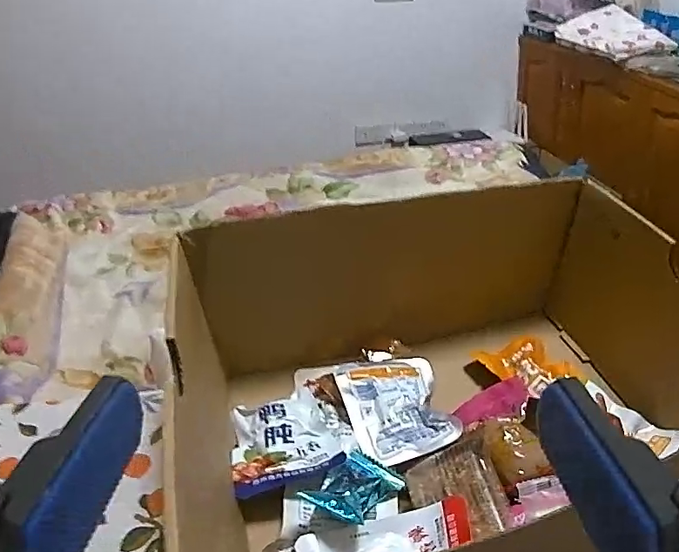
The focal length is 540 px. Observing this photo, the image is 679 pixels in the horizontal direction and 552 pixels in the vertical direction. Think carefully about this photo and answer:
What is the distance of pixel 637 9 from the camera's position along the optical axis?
163.3 centimetres

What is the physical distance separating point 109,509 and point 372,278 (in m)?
0.236

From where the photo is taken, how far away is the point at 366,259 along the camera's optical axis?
1.200ft

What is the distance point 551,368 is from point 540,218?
113 mm

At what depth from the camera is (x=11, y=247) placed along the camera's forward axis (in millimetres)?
886

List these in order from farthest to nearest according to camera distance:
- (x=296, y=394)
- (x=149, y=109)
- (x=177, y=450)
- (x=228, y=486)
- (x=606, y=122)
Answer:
(x=149, y=109) → (x=606, y=122) → (x=296, y=394) → (x=228, y=486) → (x=177, y=450)

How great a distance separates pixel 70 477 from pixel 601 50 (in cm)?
187.1

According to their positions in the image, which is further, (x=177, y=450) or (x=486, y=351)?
(x=486, y=351)

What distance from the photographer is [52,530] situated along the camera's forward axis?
72 millimetres

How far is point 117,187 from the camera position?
6.524 ft

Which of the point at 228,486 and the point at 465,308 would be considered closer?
the point at 228,486

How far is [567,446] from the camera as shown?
99mm

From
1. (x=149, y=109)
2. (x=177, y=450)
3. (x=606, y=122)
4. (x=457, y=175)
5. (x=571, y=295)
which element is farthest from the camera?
(x=149, y=109)

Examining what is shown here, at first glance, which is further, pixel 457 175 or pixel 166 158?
pixel 166 158

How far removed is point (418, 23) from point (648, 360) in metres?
1.949

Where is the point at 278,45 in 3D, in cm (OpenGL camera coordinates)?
(-23.2, 85.9, -186.7)

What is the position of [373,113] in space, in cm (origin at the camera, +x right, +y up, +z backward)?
(14.1, 66.4, -212.3)

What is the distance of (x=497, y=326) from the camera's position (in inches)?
16.69

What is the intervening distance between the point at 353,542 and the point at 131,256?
935 millimetres

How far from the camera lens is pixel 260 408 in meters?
0.330

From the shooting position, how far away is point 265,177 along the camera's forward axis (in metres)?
1.373

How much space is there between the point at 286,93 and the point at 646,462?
2.054m

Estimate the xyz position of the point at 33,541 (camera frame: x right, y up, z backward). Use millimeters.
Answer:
(-47, -42, -66)
